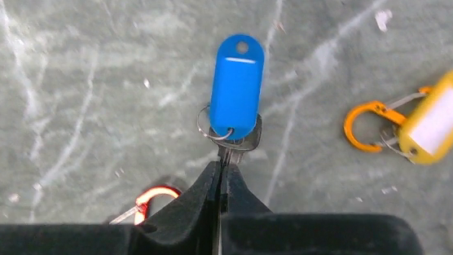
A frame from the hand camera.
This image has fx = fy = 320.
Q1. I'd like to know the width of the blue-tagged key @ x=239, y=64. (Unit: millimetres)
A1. 21 millimetres

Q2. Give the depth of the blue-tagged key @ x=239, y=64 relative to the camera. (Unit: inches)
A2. 5.6 inches

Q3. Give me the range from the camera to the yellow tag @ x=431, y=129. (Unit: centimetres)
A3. 14.1 centimetres

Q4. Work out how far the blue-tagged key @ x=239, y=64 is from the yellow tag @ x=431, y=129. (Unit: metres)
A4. 0.090 metres

